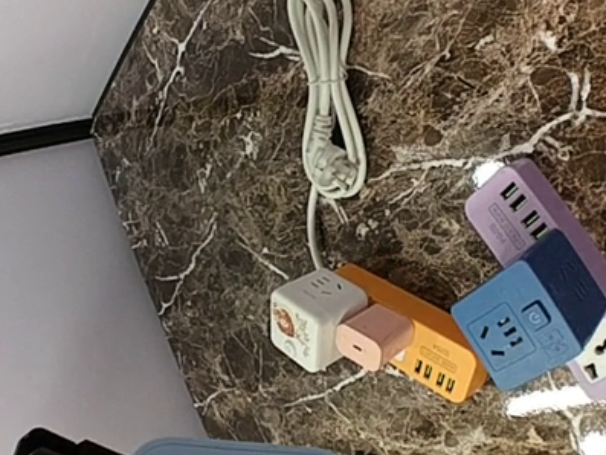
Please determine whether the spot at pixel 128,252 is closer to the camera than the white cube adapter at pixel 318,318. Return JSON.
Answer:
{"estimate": false}
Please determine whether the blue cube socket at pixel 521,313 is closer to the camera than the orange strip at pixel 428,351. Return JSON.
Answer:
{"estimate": true}
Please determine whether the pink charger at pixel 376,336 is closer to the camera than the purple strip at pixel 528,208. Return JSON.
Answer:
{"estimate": false}
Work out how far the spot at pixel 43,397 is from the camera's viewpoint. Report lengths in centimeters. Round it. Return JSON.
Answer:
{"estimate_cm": 72}
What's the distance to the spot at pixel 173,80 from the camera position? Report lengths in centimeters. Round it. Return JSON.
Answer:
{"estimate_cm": 61}
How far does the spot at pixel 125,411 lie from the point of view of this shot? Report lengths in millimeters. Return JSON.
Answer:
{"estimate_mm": 786}
